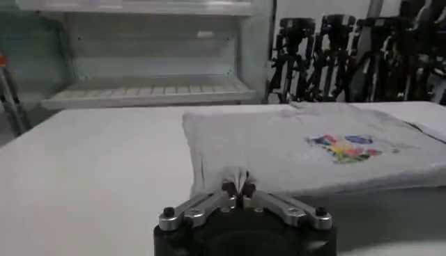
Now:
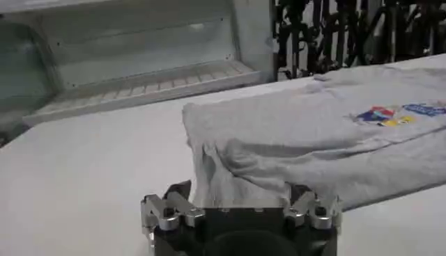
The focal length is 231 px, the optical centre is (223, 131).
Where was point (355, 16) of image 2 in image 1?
[344, 54]
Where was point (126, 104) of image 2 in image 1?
[133, 102]
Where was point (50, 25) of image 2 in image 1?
[76, 22]
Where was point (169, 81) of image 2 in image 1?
[174, 87]
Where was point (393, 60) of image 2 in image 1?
[372, 98]
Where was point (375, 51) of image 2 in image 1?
[361, 87]
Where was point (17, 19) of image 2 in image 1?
[49, 14]
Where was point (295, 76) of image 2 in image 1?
[285, 99]
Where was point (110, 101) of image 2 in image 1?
[119, 97]
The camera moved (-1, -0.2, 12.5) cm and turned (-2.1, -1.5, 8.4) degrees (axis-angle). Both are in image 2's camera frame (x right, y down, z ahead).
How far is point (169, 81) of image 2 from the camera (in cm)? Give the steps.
Same point in image 1: (174, 87)
Lens distortion: small
Without the rotation = (174, 87) rotated by (2.1, 1.5, -8.4) degrees = (173, 86)
Disparity in y = 86 - 81 = 5 px, too small to triangulate
Depth by eye ≈ 103.8 cm
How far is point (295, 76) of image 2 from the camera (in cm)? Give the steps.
Same point in image 1: (285, 99)
Lens distortion: small
Without the rotation = (285, 99) rotated by (2.1, 1.5, -8.4) degrees = (286, 81)
Disparity in x = 286 - 295 = -9 px, too small to triangulate
Depth by eye ≈ 111.3 cm
